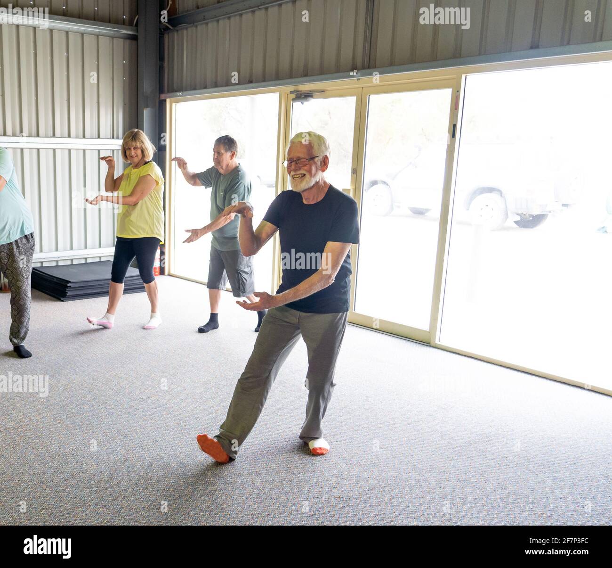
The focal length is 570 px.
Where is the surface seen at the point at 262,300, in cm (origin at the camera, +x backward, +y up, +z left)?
(-241, -7, 18)

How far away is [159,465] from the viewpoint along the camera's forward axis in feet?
9.21

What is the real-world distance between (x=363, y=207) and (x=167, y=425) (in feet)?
9.45

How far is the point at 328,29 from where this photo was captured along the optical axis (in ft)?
17.0

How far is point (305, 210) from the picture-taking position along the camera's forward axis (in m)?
2.71

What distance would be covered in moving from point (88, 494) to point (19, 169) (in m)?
5.01

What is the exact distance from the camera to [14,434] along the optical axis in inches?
120

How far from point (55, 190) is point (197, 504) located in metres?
5.30

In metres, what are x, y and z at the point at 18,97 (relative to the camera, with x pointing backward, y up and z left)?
(-6.34, 2.07, 3.20)

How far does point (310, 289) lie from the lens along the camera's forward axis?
254cm

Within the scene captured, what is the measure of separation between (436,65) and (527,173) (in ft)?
7.11

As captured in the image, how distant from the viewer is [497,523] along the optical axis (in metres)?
2.44

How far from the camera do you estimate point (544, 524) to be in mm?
2449

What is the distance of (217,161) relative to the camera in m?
4.69

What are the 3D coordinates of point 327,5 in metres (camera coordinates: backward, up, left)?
(-5.16, 2.52, -0.19)

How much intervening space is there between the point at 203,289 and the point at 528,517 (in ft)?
15.9

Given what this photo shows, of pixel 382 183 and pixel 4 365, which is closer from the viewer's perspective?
pixel 4 365

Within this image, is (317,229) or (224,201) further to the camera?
(224,201)

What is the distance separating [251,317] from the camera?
220 inches

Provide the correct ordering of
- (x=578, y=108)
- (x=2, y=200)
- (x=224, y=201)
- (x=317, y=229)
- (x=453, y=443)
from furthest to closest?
1. (x=578, y=108)
2. (x=224, y=201)
3. (x=2, y=200)
4. (x=453, y=443)
5. (x=317, y=229)

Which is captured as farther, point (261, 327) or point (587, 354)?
point (587, 354)

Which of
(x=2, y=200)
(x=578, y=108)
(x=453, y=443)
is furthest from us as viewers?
(x=578, y=108)

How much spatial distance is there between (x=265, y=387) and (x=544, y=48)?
2.99 meters
